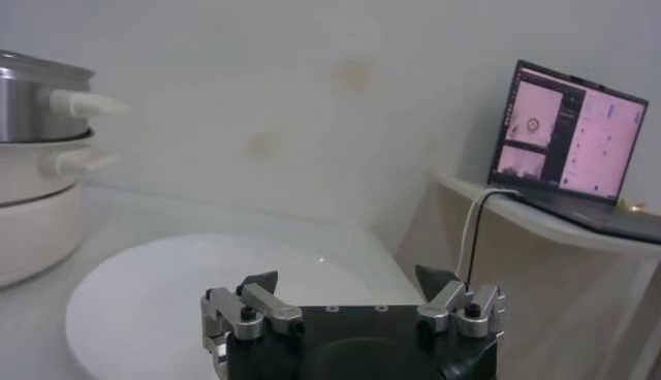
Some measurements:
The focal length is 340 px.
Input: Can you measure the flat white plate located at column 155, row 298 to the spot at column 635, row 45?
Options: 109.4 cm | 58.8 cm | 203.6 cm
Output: 109.4 cm
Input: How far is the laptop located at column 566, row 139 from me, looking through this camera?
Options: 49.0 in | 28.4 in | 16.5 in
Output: 28.4 in
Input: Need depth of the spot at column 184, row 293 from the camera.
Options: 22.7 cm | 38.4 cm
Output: 38.4 cm
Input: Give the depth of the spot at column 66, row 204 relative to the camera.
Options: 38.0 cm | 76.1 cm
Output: 38.0 cm
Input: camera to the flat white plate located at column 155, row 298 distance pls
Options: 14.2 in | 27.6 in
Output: 14.2 in
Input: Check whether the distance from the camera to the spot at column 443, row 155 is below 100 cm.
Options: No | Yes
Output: Yes
